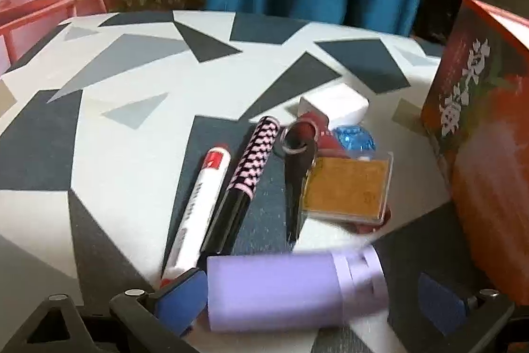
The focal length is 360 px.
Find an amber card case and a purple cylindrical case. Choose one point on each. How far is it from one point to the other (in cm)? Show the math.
Amber card case: at (347, 189), depth ≈ 21.4 cm
Purple cylindrical case: at (295, 291), depth ≈ 14.9 cm
Offset across the image ≈ 5.3 cm
Depth offset = 21.4 - 14.9 = 6.5 cm
Distance = √(offset across the image² + depth offset²) = √(5.3² + 6.5²) = 8.4 cm
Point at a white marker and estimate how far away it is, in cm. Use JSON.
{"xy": [198, 210], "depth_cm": 19.4}
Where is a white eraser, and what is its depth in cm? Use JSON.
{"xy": [333, 104], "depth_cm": 27.5}
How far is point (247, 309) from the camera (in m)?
0.146
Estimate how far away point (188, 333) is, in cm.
15.8
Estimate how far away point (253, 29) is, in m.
0.414
